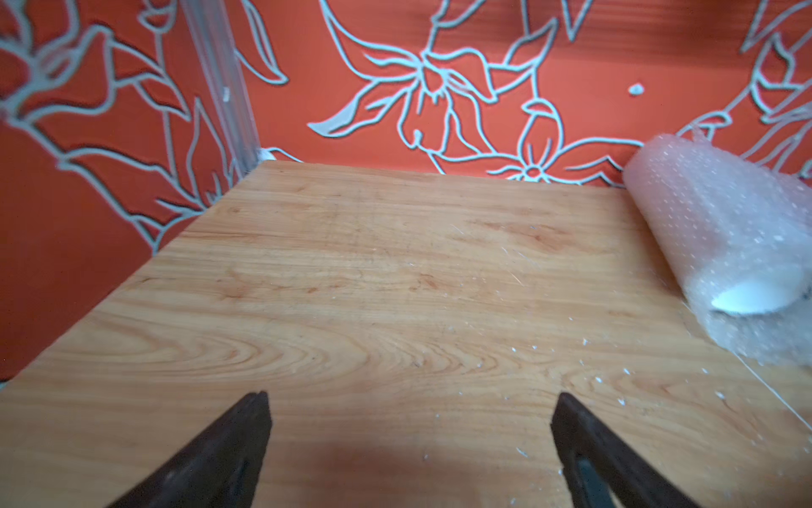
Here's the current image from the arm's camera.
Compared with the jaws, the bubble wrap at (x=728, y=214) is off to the right.
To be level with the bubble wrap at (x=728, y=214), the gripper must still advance 0.185 m.
